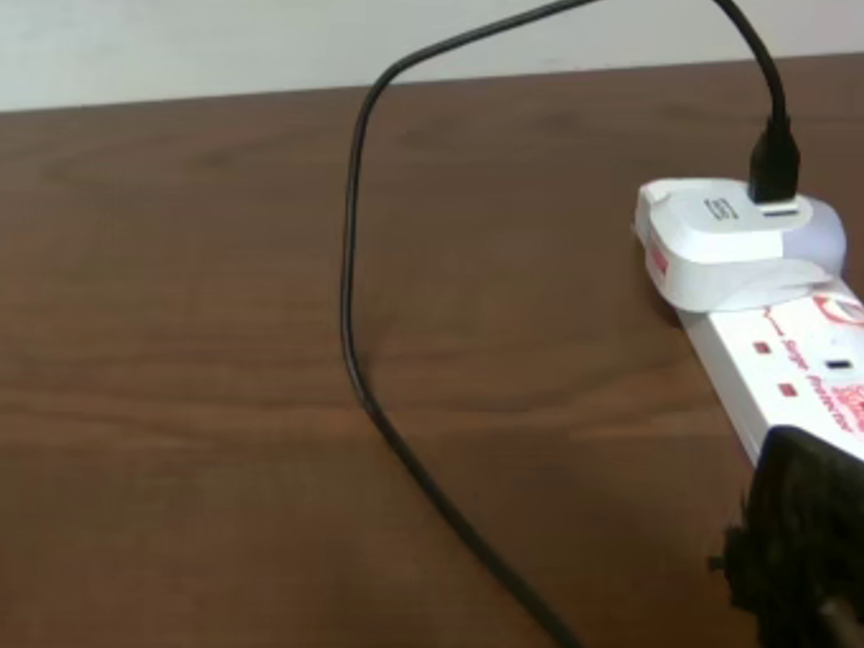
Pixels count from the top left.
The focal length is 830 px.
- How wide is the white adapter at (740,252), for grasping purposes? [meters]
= 0.051
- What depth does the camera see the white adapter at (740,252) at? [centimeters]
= 31.6
